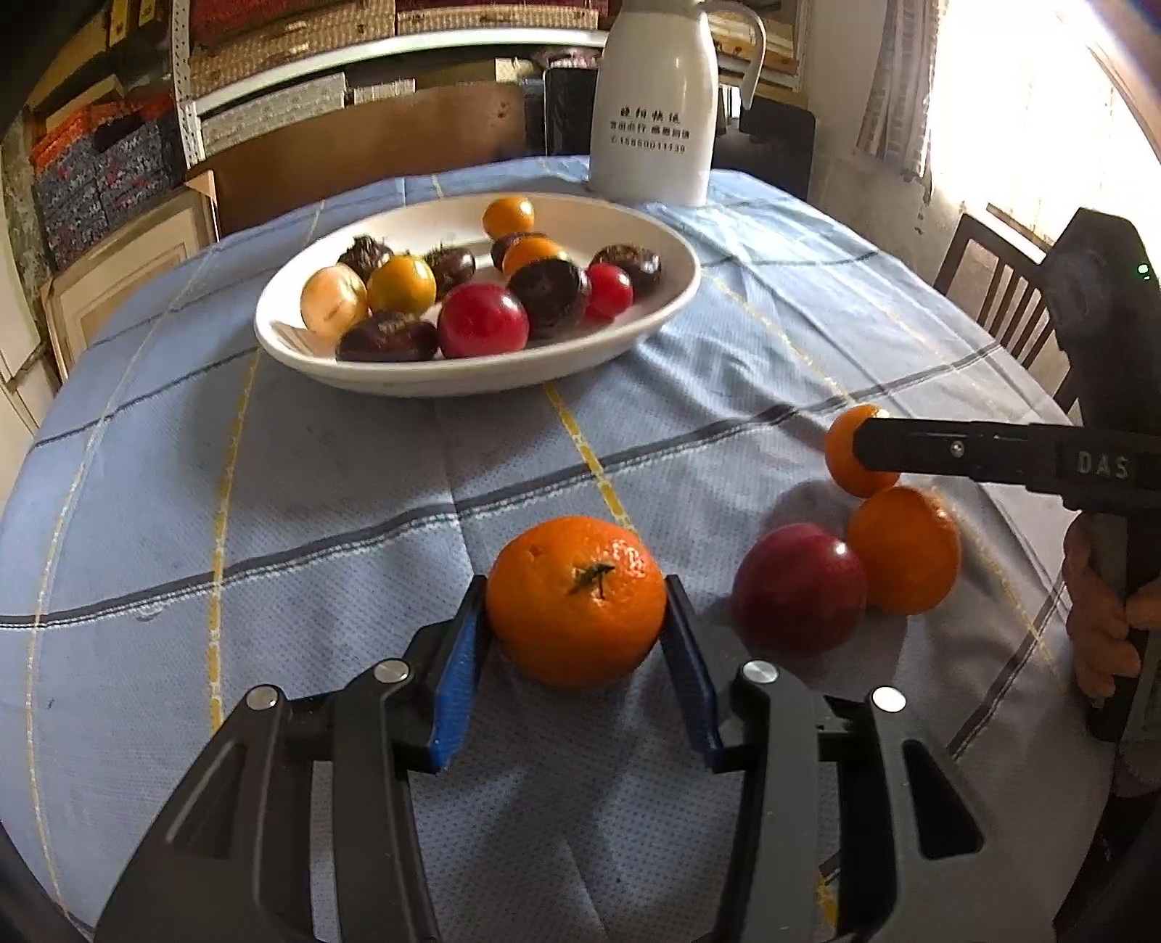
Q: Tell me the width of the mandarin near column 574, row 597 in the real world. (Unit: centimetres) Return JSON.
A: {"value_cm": 4}
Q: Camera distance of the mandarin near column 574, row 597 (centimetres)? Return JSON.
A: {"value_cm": 9}
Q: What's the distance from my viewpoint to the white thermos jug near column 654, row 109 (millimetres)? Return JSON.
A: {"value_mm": 326}
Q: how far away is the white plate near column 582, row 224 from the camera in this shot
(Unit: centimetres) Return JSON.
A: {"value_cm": 30}
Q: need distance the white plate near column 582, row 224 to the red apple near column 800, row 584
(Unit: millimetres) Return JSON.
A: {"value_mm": 294}
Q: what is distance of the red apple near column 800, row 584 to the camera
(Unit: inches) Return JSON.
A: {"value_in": 4}
